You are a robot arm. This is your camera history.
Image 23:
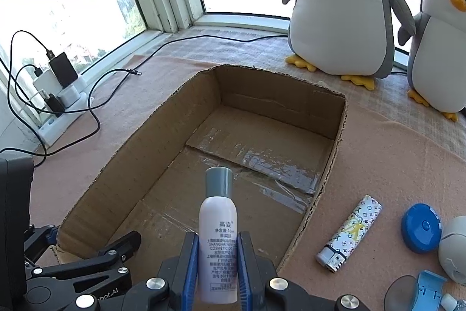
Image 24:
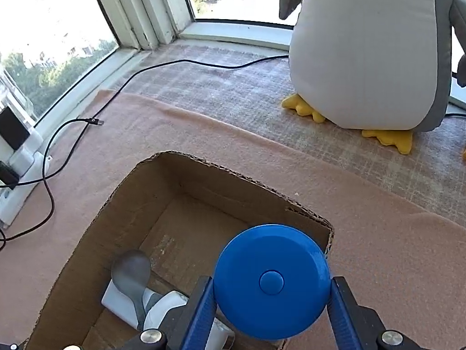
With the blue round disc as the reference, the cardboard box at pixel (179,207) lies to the left in the picture.
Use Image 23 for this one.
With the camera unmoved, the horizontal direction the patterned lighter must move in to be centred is left.
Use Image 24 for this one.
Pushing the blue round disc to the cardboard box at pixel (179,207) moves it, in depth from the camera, farther
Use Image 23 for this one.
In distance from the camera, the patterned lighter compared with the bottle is farther.
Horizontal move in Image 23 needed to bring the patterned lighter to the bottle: left.
